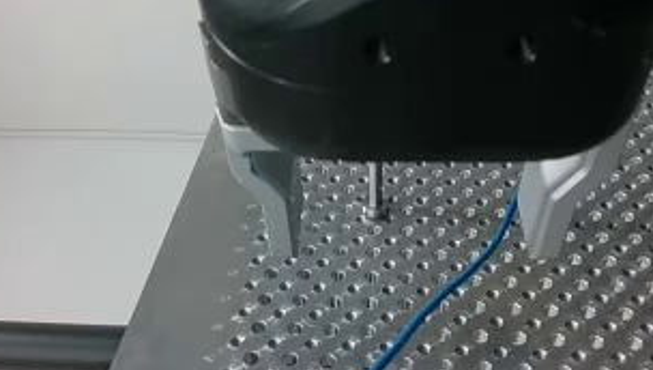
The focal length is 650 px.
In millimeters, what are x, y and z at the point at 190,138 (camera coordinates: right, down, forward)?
(-349, -118, 1701)

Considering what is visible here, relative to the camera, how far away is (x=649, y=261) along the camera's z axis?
1.251ft

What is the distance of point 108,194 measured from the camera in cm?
156.8

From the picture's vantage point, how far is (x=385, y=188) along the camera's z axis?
0.447 metres

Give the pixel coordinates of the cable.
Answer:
(432, 304)

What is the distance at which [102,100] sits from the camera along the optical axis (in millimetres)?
1643

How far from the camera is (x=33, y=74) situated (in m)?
1.609

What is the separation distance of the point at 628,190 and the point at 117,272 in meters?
1.162

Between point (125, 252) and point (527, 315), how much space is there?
1198mm

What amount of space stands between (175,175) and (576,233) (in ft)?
4.344

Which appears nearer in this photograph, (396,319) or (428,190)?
(396,319)

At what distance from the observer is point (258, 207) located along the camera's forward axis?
1.435ft

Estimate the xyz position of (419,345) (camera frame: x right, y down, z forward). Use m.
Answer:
(0.050, 0.085, 0.344)

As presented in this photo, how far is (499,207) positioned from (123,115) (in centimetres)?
140.1

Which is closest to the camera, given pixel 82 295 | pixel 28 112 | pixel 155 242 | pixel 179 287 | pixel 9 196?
pixel 179 287

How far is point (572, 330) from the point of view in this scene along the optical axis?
345 mm

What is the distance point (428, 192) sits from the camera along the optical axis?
440 millimetres
